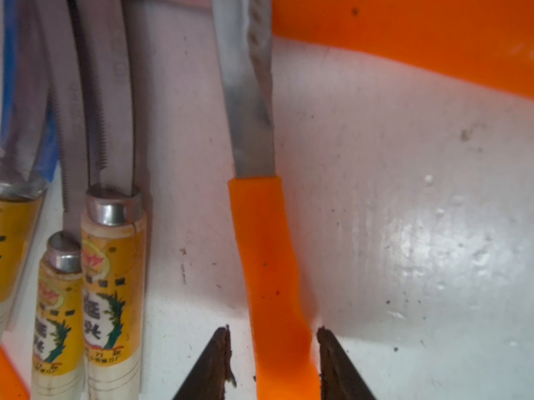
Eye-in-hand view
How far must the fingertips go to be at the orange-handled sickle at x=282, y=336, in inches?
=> 0.4 in
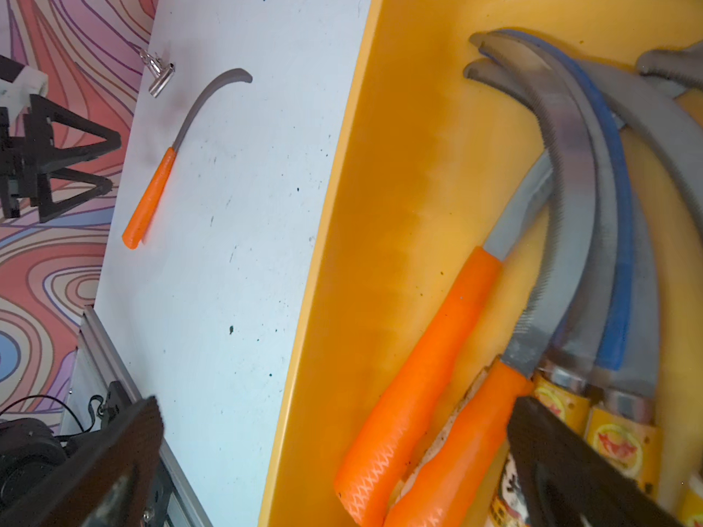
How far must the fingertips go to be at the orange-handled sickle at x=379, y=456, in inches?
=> 4.6 in
